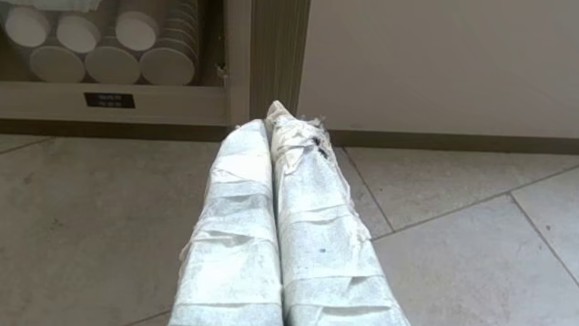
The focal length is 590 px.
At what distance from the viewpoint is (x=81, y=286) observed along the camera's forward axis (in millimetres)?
761

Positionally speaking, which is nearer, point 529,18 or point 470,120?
point 529,18

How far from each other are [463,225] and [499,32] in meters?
0.284

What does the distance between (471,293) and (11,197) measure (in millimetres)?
667

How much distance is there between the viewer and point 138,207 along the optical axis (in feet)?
2.754

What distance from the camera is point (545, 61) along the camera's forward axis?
77.1 centimetres

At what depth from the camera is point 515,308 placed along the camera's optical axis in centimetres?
79.4

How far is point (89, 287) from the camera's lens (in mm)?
760

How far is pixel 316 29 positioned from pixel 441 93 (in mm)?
209

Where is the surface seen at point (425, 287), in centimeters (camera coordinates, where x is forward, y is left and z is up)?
(80.6, -17.8, -16.7)

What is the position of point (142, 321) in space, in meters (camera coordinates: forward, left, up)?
(0.739, 0.192, -0.207)

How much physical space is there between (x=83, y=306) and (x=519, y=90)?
0.647 m

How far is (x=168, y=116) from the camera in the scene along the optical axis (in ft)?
2.813

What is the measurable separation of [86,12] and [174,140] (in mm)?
252

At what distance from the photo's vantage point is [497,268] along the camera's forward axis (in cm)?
83.2

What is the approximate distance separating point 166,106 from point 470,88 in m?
0.421

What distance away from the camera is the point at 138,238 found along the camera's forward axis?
0.811m

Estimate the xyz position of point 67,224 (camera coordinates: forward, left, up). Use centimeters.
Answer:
(81.3, 32.2, -9.0)

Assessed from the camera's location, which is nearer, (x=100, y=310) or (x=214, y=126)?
(x=100, y=310)

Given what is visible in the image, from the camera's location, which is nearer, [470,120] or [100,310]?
[100,310]

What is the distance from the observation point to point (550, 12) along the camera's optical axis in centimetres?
70.2
